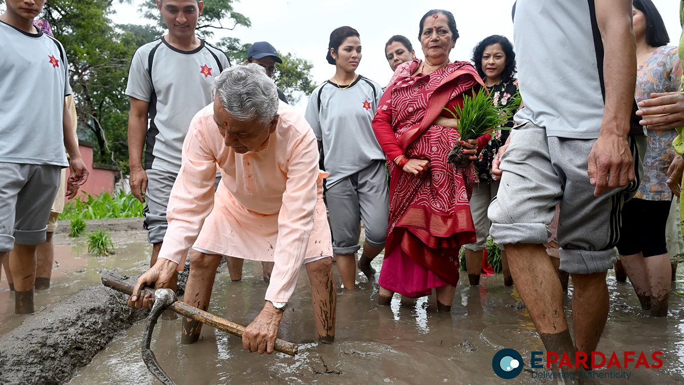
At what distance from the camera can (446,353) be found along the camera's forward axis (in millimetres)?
2564

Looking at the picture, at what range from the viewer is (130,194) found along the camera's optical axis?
454 inches

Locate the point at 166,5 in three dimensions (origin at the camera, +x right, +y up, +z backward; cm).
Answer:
(-120, 128, -352)

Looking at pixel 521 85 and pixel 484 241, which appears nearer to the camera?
pixel 521 85

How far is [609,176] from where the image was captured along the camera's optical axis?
1864 millimetres

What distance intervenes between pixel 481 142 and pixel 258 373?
2200 mm

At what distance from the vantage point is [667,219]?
10.8 feet

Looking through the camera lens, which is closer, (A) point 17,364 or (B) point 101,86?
(A) point 17,364

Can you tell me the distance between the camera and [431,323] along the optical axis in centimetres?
314

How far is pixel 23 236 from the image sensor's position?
325 cm

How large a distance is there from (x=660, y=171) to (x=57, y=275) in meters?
4.82

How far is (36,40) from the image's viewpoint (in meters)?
3.20

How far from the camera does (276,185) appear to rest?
109 inches

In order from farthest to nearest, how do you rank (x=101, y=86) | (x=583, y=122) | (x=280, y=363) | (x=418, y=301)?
(x=101, y=86) → (x=418, y=301) → (x=280, y=363) → (x=583, y=122)

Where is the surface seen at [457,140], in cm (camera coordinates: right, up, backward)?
(78, 35, -347)

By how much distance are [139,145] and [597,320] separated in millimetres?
3038

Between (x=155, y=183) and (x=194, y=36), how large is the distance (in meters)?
1.10

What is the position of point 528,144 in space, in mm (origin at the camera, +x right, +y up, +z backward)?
(771, 201, -2131)

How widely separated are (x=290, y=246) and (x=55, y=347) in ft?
3.90

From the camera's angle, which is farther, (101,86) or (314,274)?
(101,86)

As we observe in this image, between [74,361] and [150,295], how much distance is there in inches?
24.8

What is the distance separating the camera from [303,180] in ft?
8.35

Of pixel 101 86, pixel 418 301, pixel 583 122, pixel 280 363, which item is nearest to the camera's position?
pixel 583 122
